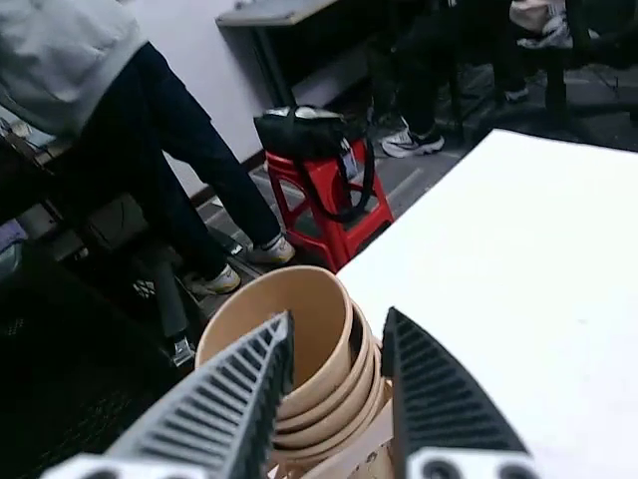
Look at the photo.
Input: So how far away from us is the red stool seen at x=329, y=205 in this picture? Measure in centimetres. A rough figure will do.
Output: Roughly 151 cm.
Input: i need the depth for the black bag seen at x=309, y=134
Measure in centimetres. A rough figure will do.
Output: That's 138 cm.
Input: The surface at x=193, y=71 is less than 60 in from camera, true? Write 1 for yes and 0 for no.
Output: 0
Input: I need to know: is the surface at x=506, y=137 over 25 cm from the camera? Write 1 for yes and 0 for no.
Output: 1
